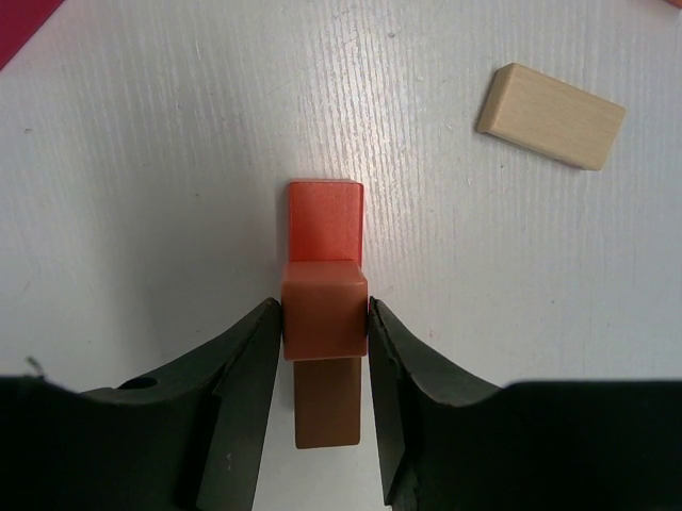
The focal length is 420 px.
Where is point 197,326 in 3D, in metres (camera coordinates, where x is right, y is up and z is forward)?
(-0.069, -0.031, 0.200)

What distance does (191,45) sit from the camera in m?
0.172

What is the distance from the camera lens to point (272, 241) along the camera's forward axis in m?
0.195

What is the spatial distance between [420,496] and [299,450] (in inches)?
6.68

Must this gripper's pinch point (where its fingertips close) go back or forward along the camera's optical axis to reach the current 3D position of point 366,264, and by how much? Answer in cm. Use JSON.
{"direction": "forward", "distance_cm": 5.3}

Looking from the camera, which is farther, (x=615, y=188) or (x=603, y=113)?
(x=615, y=188)

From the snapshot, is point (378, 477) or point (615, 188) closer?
point (615, 188)

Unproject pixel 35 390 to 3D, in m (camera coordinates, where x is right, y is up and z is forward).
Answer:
(-0.026, -0.011, 0.035)

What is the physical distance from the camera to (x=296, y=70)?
179 mm

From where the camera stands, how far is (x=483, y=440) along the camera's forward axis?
0.137 ft

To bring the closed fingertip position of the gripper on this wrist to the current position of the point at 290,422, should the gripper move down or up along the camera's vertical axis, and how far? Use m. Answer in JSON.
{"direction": "down", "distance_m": 0.068}

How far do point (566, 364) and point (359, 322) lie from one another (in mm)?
150

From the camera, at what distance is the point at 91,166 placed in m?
0.178

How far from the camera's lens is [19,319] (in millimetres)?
189

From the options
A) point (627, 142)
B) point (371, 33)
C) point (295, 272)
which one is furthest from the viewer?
point (627, 142)

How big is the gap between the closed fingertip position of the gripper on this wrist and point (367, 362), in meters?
0.073

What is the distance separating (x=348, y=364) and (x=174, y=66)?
0.146 metres

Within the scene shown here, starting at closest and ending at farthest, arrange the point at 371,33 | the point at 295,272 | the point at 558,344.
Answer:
1. the point at 295,272
2. the point at 371,33
3. the point at 558,344

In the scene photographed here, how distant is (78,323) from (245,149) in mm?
113

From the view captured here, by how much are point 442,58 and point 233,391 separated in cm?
16.8

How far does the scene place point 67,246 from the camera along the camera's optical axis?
0.605 ft

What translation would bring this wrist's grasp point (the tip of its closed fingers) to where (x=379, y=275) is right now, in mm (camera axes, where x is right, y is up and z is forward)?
(25, 10, 56)

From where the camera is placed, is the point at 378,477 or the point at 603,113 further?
the point at 378,477

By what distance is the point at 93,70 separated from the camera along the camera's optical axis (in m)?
0.170

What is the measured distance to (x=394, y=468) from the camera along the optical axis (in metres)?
0.083

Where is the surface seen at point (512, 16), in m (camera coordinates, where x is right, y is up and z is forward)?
(0.076, 0.109, 0.184)
